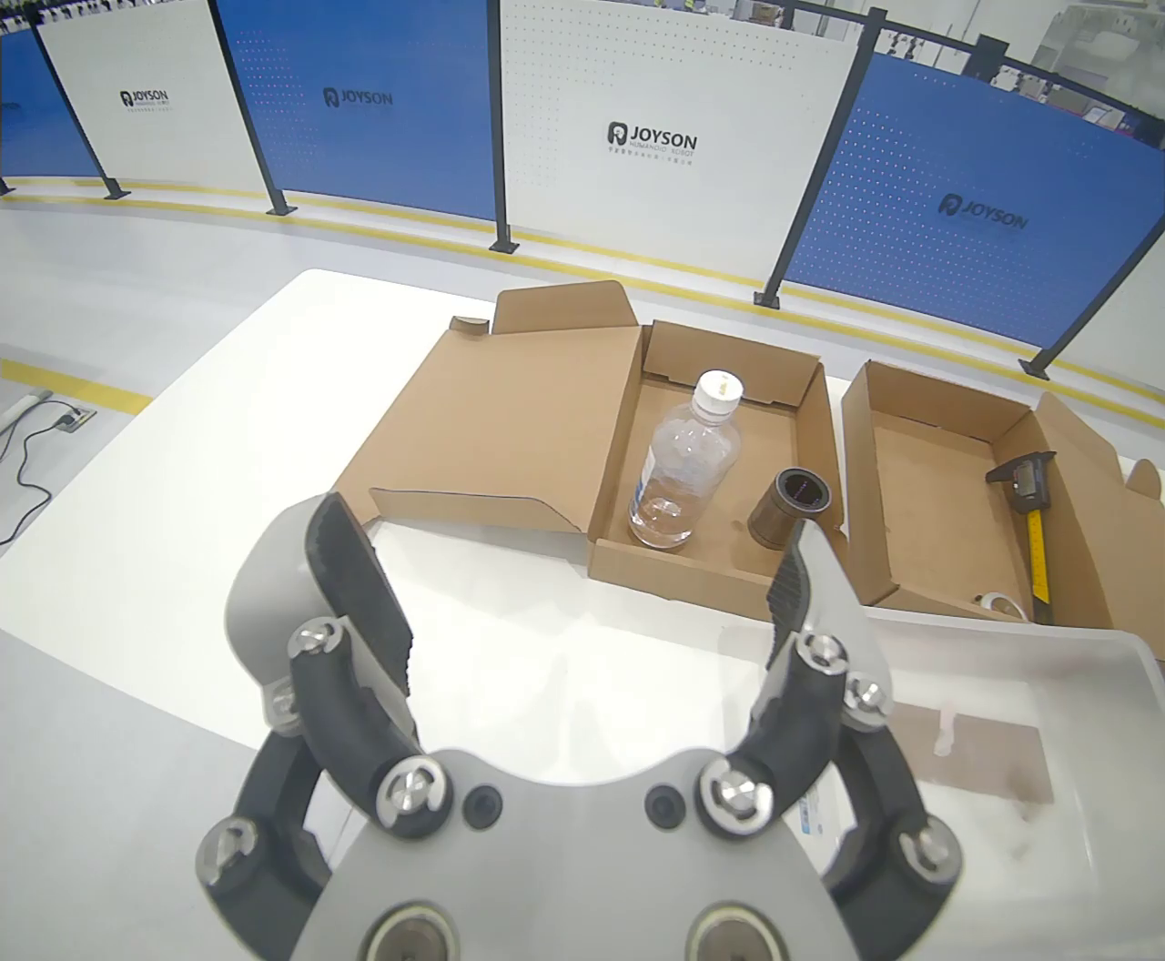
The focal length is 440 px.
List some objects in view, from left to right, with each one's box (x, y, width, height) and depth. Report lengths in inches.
- blue partition panel: [219, 0, 274, 219], 78.6 in
- open cardboard box: [336, 281, 509, 339], 17.7 in
- white partition panel: [501, 0, 355, 280], 71.7 in
- clear plastic bottle: [629, 370, 114, 179], 12.4 in
- dark brown cylinder: [748, 467, 84, 83], 15.8 in
- blue partition panel: [786, 55, 379, 292], 66.2 in
- white tape roll: [976, 592, 52, 30], 16.1 in

